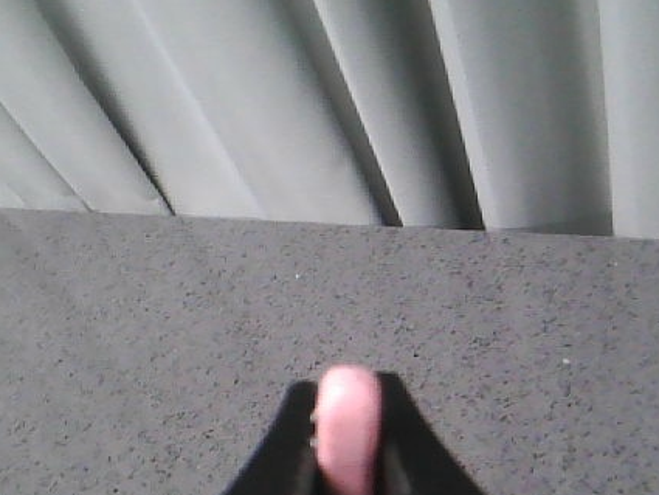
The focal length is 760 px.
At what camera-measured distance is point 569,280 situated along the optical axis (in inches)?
17.83

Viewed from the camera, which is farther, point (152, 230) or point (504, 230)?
point (152, 230)

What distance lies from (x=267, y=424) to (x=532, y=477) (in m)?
0.153

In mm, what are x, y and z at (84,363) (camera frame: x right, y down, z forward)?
(-170, 81, 537)

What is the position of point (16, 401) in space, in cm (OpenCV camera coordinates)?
(-21.3, 10.4, 52.8)

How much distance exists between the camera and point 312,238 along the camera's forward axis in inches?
22.13

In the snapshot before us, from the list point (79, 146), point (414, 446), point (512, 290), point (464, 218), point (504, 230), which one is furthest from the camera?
point (79, 146)

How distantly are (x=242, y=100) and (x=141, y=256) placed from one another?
0.579ft

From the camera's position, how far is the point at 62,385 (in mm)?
526

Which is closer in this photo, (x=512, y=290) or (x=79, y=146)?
(x=512, y=290)

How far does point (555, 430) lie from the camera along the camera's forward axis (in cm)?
38.1

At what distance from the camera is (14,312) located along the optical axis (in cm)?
61.3

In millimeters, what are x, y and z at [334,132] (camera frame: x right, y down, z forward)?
(3, -79, 522)

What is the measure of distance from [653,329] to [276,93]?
10.59 inches

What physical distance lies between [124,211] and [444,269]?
31.5cm

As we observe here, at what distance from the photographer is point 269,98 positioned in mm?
503

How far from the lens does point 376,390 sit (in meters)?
0.105

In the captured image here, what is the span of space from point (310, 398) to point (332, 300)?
39.9 centimetres

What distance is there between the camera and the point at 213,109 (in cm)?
52.7

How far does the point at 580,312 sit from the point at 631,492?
0.372 feet

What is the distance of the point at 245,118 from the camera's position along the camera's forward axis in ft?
1.709

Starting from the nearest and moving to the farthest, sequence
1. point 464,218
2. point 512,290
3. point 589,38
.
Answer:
1. point 589,38
2. point 512,290
3. point 464,218

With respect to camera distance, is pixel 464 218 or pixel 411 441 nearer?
pixel 411 441
